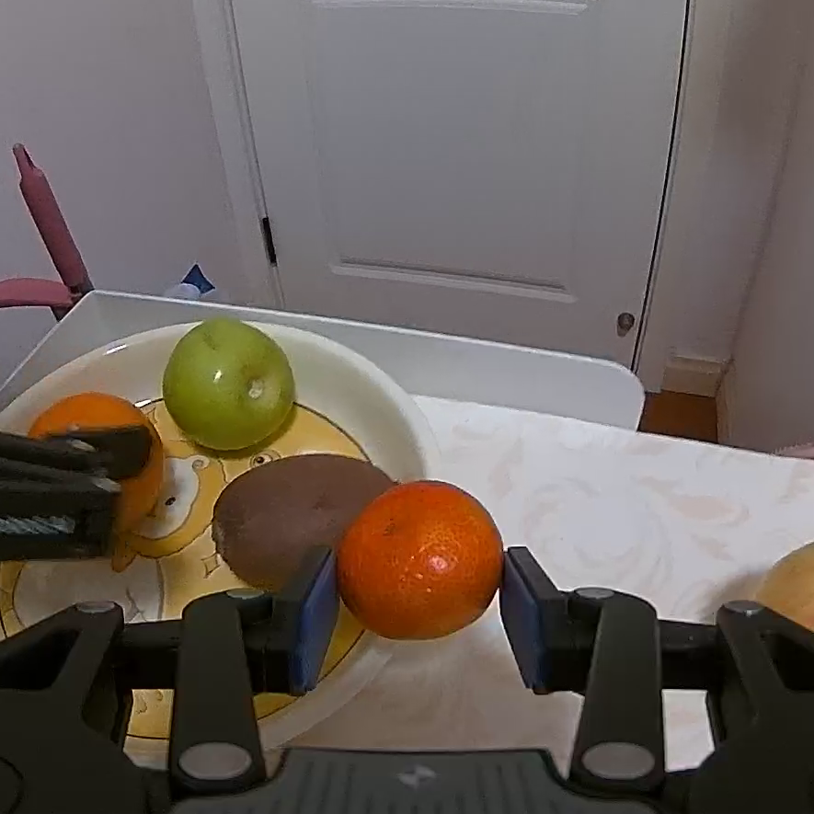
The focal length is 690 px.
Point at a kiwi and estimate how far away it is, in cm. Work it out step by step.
Pixel: (284, 509)
Opposite edges: (222, 558), (358, 459)
Apparent span = sqrt((358 - 222)^2 + (558 - 459)^2) = 168 px
Actual span: about 5.7 cm
Depth = focal length * actual span / apparent span = 690 * 5.7 / 168 = 23.4 cm
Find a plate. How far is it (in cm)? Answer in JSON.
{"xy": [356, 409], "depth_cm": 27.9}
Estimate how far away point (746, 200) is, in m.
1.026
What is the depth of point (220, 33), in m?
1.047
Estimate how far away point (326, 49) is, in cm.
104.2
